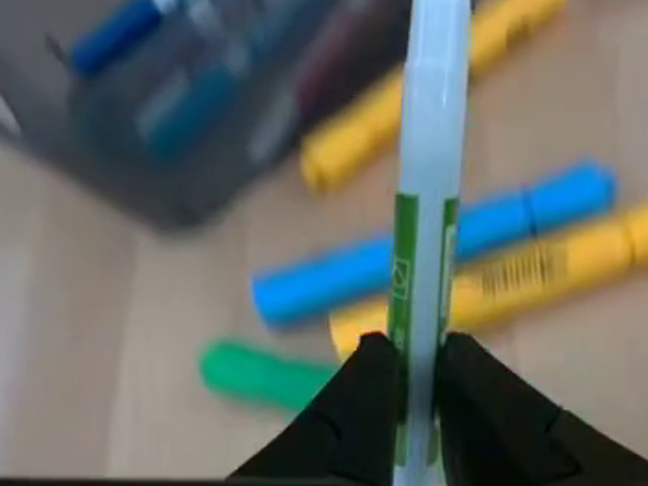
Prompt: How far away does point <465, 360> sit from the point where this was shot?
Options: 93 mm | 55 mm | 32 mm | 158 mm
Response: 93 mm

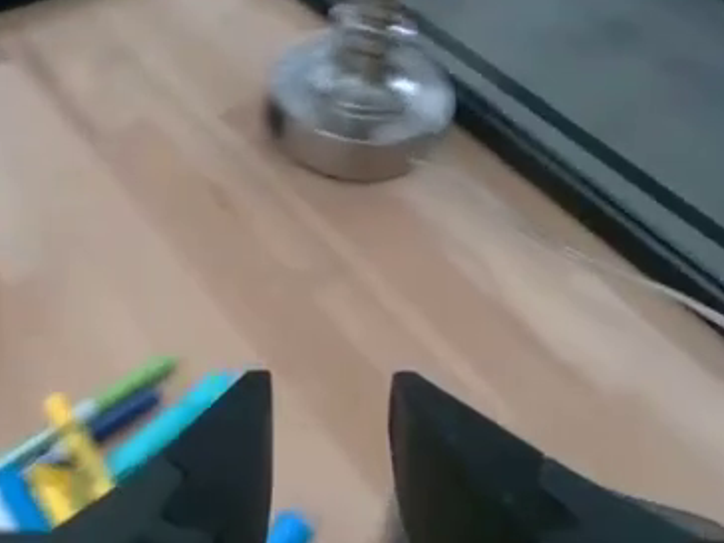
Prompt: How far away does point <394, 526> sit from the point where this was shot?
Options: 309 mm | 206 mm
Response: 309 mm

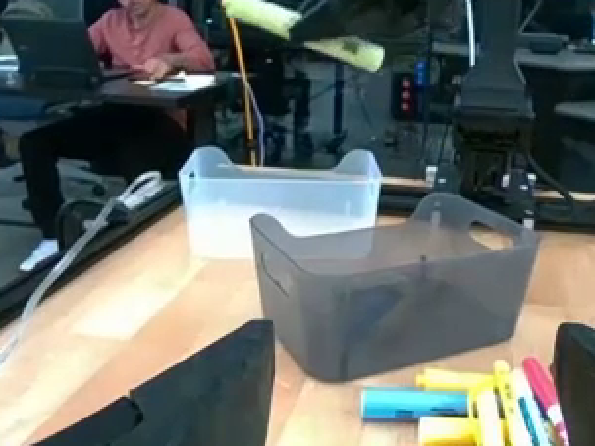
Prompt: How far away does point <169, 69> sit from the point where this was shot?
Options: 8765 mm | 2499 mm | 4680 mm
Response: 2499 mm

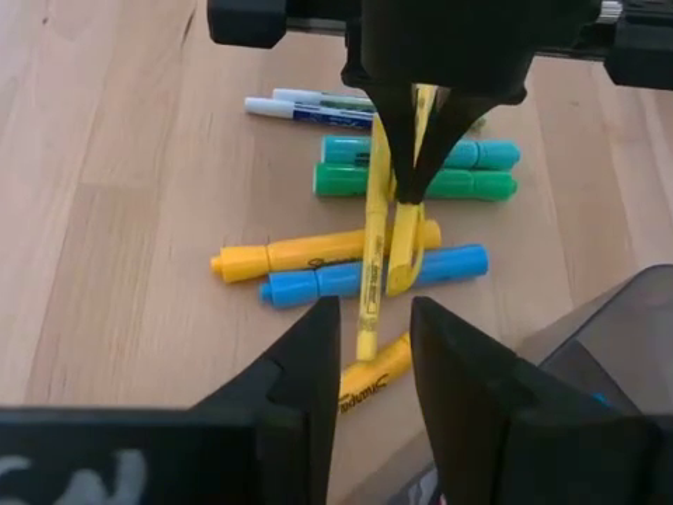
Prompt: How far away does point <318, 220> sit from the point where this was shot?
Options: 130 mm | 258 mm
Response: 258 mm

